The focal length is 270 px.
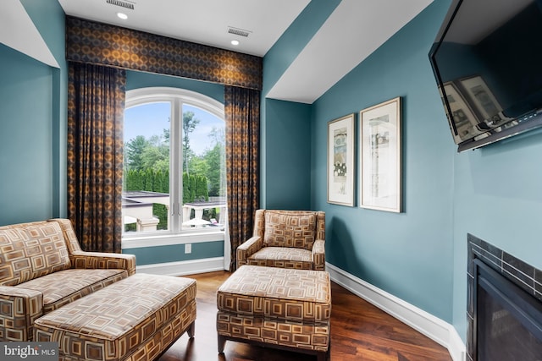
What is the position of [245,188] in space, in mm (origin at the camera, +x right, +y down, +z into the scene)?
(-342, 112, 3572)

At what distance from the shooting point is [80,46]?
8.98 feet

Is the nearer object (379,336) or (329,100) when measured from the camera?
(379,336)

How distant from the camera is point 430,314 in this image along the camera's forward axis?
2.05 m

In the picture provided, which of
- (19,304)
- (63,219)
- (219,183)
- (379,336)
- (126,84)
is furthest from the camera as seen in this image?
(219,183)

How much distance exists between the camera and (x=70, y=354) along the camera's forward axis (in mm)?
1369

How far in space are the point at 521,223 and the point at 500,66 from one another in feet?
2.02

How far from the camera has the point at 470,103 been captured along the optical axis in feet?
3.88

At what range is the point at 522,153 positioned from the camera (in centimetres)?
106

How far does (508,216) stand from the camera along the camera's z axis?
3.83ft

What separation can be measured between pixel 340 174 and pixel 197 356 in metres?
2.21

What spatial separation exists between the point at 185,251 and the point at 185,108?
6.11 ft

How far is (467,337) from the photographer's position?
154 centimetres

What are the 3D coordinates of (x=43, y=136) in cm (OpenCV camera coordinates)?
(-214, -41, 254)

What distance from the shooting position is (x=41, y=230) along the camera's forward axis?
216cm

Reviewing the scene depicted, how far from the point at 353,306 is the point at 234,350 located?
124cm

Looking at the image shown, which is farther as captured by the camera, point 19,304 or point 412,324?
point 412,324

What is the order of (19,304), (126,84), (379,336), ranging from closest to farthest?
(19,304), (379,336), (126,84)

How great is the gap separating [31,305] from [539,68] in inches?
96.1

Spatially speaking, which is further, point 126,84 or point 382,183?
point 126,84

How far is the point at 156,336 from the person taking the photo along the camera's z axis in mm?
1594

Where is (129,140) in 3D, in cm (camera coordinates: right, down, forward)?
(-173, -49, 331)

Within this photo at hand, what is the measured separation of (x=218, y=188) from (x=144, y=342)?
2.34m
